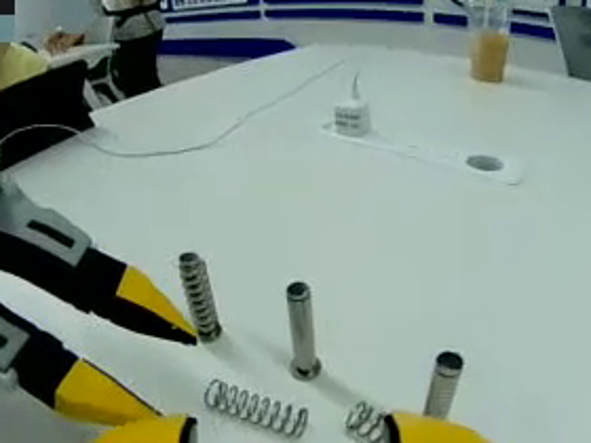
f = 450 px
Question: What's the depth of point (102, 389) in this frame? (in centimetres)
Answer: 15.6 centimetres

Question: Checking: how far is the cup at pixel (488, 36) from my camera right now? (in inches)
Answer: 27.6 inches

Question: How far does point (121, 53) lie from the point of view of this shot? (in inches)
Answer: 86.2 inches

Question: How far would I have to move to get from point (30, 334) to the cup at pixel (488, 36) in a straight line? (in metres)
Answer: 0.808 metres

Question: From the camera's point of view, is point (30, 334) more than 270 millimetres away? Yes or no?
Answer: No

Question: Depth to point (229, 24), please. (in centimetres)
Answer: 314.4 centimetres

